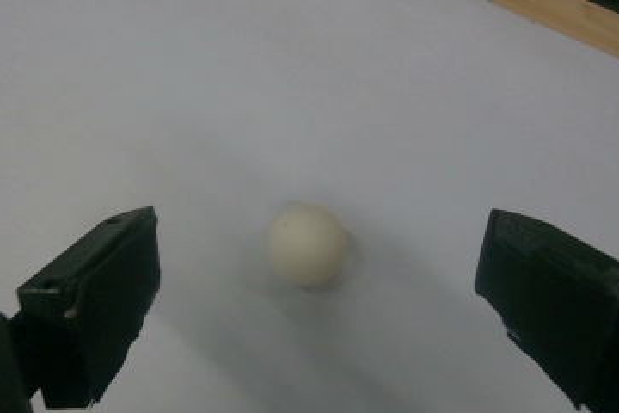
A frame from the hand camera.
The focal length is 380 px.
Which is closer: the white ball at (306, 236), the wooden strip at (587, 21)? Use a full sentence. Comparing the white ball at (306, 236) with the wooden strip at (587, 21), the nearer to the camera is the white ball.
